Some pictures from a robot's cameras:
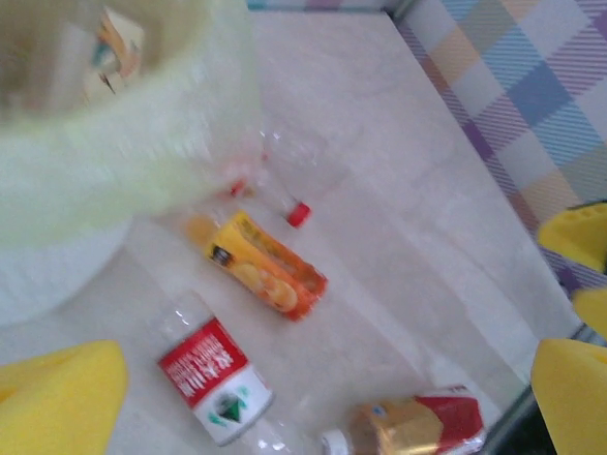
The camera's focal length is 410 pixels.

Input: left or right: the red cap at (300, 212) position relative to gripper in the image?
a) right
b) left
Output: b)
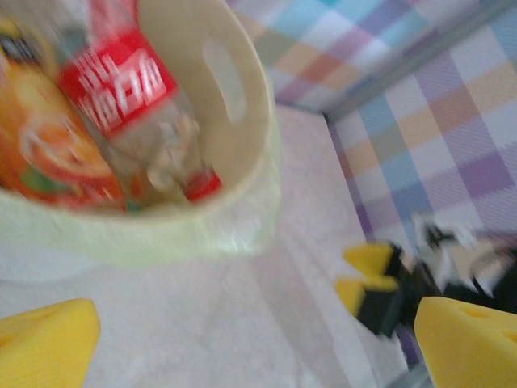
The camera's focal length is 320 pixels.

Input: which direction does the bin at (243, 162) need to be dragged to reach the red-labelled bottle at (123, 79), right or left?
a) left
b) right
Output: a)
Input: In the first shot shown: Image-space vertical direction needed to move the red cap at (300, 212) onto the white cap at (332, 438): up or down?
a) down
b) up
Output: a)
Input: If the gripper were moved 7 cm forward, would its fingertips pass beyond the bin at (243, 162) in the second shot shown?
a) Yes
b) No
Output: b)
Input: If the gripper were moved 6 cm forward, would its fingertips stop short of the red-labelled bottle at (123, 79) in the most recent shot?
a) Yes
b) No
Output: a)
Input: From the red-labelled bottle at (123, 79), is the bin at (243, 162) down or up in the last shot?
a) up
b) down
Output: b)
